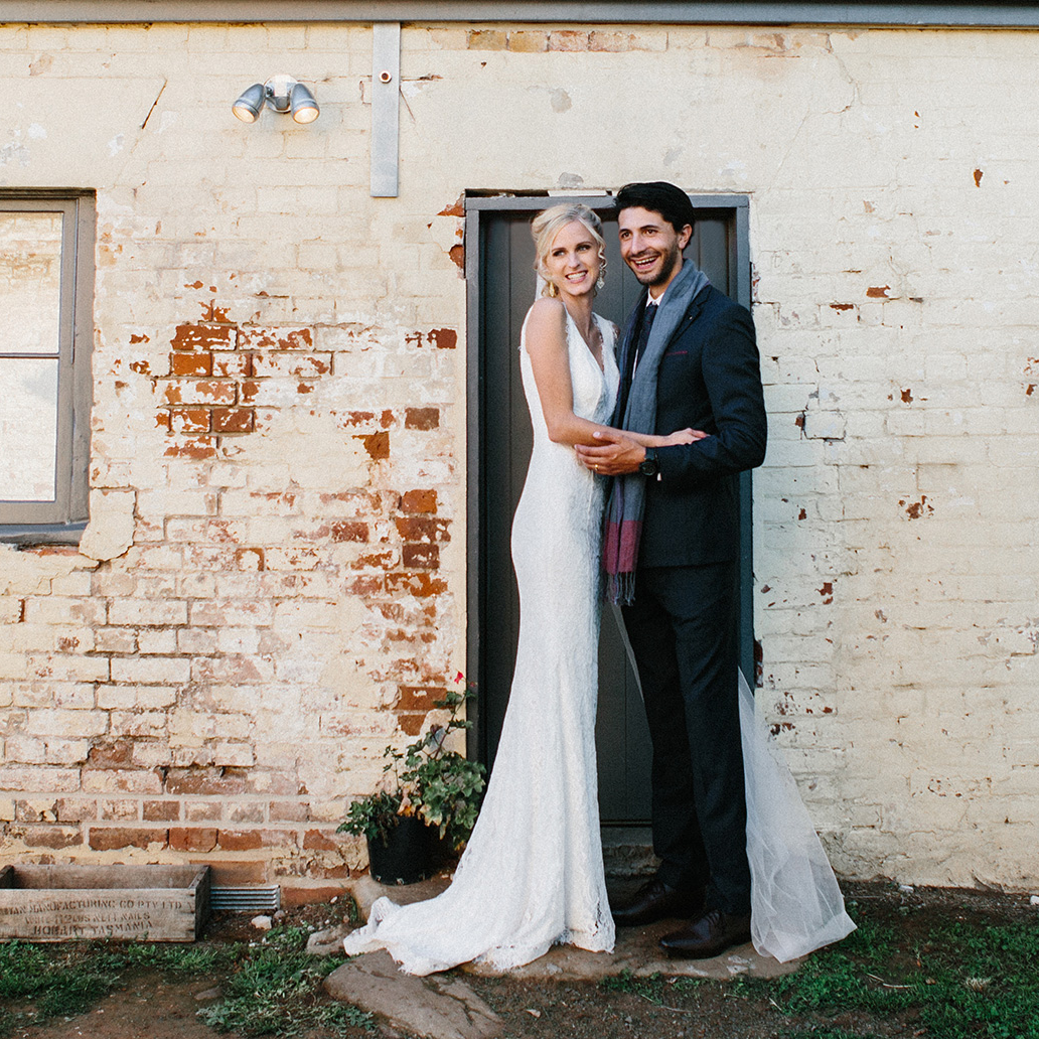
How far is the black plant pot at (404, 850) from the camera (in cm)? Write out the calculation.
Edge pixels: (367, 849), (441, 849)
True size ≈ 23.7 cm
Size in pixels = 441 - 367 = 74 px
Focal length ≈ 1080 px
Depth = focal length · true size / size in pixels = 1080 · 23.7 / 74 = 345.9 cm
